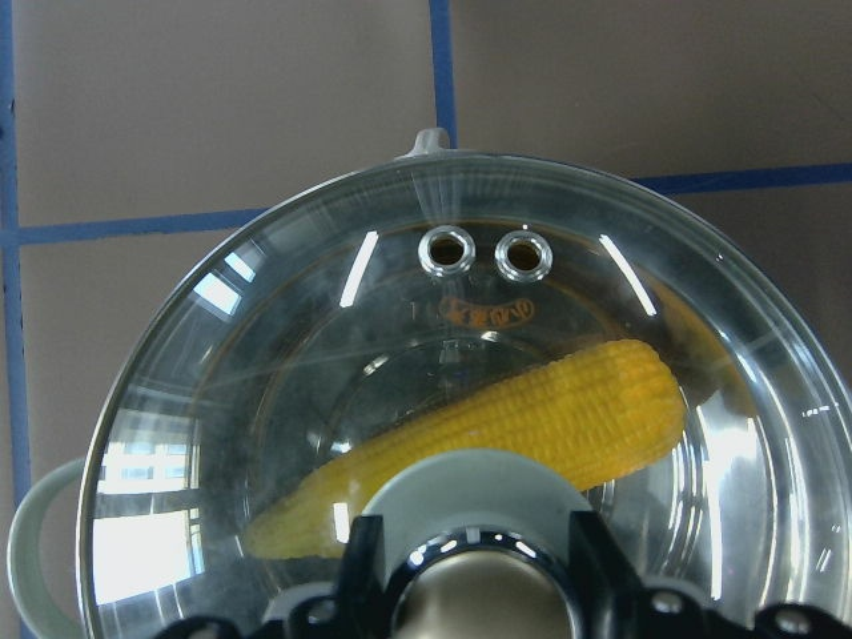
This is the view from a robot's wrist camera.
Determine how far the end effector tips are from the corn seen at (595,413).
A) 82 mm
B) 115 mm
A) 82 mm
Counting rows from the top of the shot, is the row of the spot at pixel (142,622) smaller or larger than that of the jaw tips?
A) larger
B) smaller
A) larger
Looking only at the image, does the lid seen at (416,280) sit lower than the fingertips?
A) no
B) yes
A) no
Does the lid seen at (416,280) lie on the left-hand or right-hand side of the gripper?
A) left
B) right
A) left
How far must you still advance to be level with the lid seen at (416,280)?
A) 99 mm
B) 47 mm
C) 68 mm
A) 99 mm
